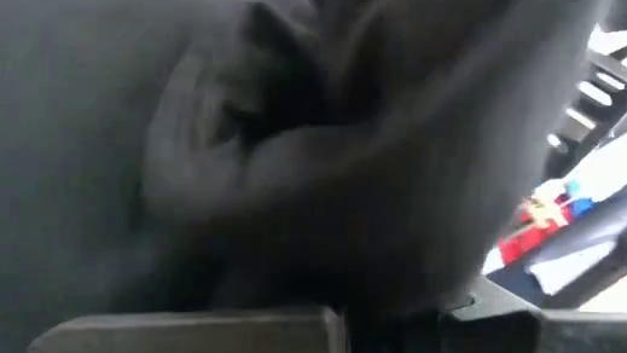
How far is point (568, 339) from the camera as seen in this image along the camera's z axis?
0.034m

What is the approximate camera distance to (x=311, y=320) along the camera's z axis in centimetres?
3.6

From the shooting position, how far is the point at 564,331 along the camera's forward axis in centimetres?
3.4

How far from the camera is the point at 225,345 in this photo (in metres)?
0.036

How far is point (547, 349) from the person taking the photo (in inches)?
1.37

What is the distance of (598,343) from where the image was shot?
34 millimetres

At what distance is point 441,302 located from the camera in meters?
0.061

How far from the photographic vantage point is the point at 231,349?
0.037m
